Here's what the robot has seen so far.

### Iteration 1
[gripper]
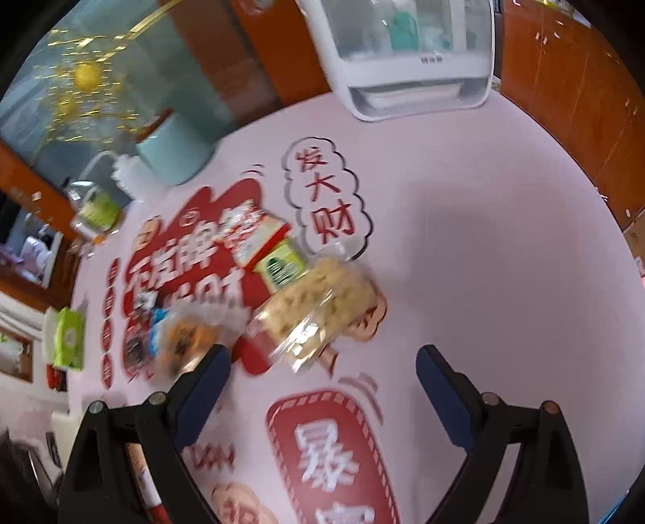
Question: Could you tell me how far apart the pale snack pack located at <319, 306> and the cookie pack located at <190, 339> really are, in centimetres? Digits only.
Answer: 12.8


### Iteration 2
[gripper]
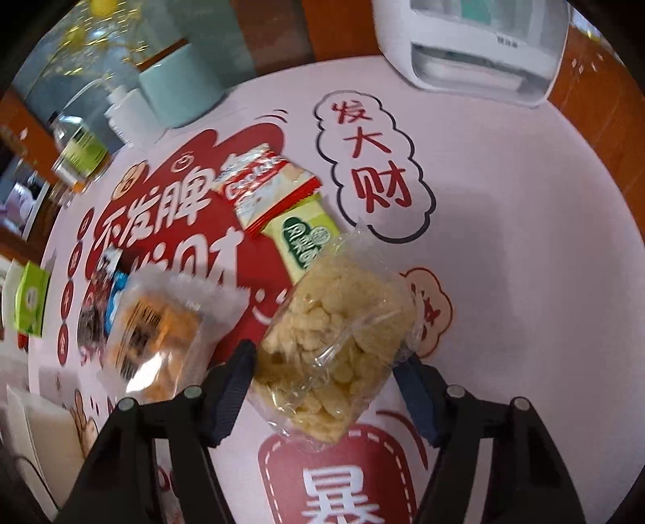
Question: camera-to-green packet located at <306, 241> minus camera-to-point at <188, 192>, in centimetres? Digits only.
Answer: -6.4


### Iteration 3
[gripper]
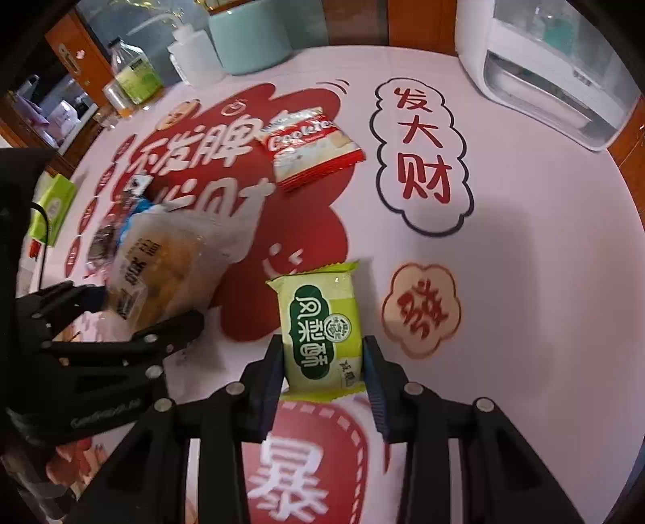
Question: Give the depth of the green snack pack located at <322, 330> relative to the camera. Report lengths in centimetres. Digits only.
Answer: 11.0

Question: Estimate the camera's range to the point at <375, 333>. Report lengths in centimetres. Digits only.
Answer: 13.6


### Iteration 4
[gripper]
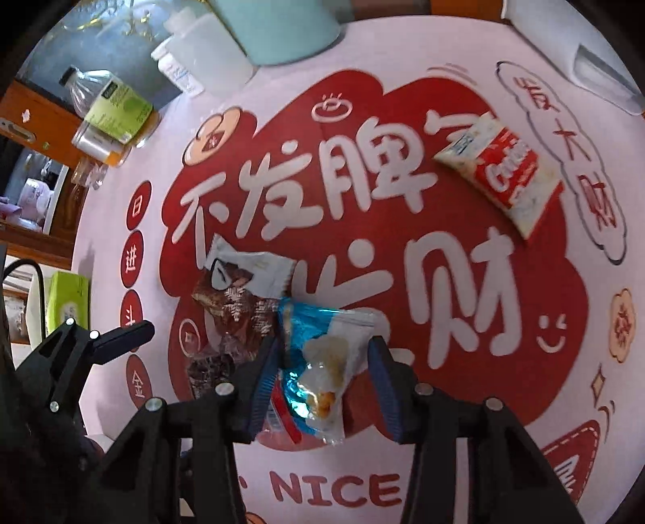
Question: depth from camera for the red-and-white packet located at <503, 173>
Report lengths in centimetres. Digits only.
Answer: 10.5

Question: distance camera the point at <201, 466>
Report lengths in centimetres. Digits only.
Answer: 4.2

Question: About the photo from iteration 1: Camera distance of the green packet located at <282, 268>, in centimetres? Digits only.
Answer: 23.2

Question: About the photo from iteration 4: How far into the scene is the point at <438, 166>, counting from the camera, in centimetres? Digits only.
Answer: 13.3

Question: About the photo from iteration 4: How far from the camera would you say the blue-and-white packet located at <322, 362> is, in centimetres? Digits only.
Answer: 10.5

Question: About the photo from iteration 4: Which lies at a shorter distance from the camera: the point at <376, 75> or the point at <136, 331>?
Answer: point at <136, 331>

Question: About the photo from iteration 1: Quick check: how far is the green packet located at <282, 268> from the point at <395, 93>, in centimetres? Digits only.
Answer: 27.8

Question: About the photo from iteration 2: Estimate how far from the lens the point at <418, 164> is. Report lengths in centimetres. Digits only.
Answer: 18.2

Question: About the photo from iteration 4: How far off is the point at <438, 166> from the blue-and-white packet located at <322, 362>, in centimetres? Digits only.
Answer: 13.4

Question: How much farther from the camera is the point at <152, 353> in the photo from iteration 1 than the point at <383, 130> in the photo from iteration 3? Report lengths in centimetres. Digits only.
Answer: 5.1

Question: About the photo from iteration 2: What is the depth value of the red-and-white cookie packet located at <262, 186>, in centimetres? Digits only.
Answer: 17.8

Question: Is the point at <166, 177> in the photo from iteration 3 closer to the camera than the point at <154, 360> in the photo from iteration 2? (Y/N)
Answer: N.

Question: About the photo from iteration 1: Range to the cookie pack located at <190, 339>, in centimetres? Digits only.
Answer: 20.4

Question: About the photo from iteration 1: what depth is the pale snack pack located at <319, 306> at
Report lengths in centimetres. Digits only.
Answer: 19.1

